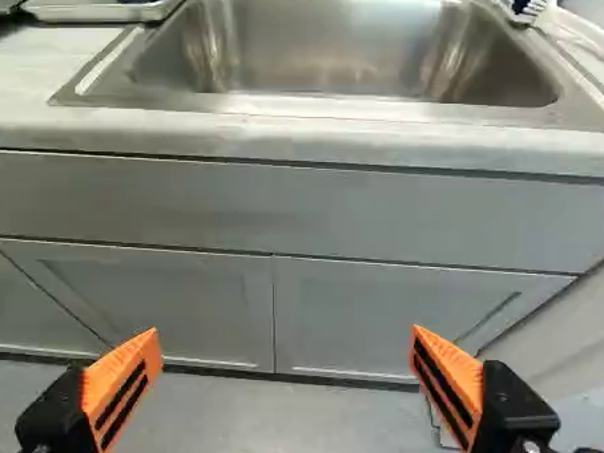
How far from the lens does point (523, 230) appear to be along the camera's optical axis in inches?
16.28

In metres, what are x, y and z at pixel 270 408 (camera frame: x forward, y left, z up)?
(0.880, 0.092, -0.539)

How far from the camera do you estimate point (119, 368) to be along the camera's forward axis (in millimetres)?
129

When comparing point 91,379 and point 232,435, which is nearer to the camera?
point 91,379

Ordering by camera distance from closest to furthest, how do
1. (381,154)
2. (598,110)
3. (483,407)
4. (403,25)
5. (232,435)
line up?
(483,407)
(381,154)
(598,110)
(403,25)
(232,435)

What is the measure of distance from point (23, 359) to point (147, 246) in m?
0.878

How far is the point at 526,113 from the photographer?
36.2cm

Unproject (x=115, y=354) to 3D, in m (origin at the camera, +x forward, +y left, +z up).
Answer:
(0.139, 0.088, -0.060)

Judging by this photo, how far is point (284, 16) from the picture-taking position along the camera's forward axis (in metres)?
0.677

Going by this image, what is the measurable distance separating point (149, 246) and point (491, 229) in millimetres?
471

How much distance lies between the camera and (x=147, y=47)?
452 mm

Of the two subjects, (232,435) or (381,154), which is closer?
(381,154)

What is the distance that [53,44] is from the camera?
1.495 ft

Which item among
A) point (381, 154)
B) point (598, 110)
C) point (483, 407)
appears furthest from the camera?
point (598, 110)

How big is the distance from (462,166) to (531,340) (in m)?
0.442

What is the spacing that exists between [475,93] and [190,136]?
522 millimetres

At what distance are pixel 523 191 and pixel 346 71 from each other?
490mm

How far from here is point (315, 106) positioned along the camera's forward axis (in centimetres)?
35.3

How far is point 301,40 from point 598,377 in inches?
30.58

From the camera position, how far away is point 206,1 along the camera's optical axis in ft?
2.065

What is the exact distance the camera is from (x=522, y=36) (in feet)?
1.730

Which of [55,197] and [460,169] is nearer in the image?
[460,169]

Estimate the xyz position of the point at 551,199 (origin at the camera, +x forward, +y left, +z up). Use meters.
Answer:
(0.376, -0.277, 0.028)
